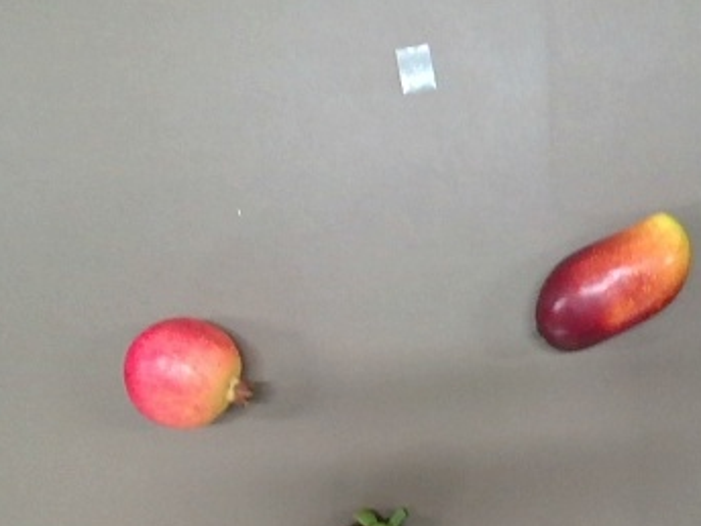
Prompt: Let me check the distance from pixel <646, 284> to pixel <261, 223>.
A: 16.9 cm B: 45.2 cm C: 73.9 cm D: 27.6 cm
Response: D

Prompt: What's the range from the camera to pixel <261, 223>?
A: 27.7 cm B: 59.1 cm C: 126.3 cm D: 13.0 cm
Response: B

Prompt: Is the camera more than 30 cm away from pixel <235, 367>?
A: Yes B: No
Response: A

